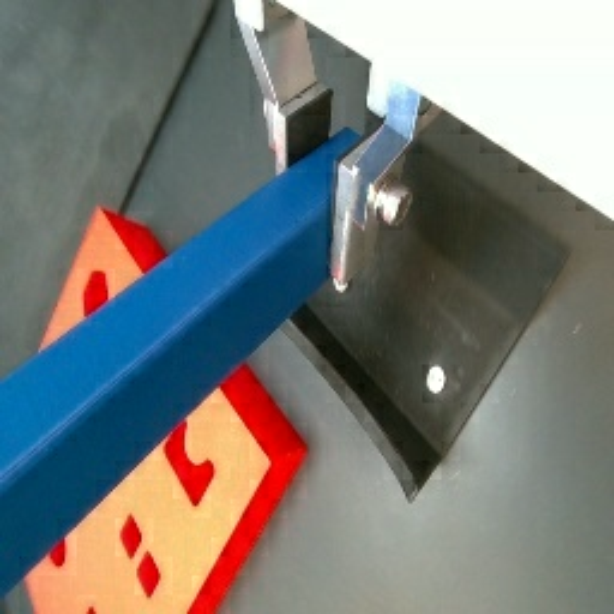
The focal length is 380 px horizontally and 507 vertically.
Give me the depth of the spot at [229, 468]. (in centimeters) 22.9 cm.
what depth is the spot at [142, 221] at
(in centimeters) It's 36.5 cm away.
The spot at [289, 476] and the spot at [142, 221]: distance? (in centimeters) Best guess: 23.6 cm.
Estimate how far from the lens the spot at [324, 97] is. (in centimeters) Approximately 14.1 cm.
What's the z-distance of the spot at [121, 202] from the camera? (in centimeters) Maybe 37.1 cm.
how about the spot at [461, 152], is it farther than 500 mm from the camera no
